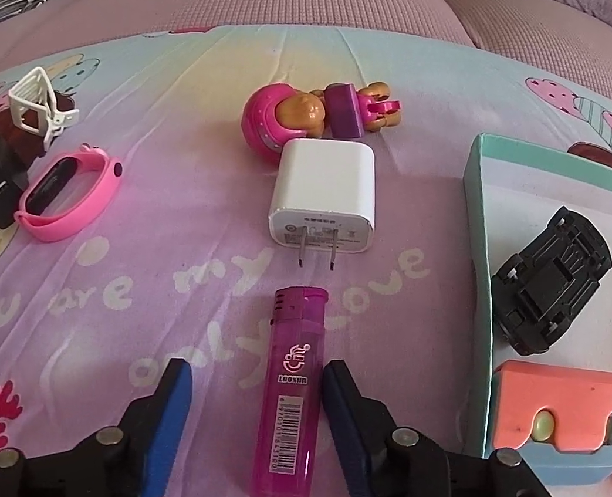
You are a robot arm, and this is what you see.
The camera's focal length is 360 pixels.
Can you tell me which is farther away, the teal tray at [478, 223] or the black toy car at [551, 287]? teal tray
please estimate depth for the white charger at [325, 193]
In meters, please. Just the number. 0.140
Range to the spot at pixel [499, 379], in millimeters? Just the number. 101
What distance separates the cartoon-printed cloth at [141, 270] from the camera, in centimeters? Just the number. 15.0
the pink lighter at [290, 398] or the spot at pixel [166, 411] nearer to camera spot at pixel [166, 411]
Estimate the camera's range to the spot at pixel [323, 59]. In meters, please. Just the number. 0.238
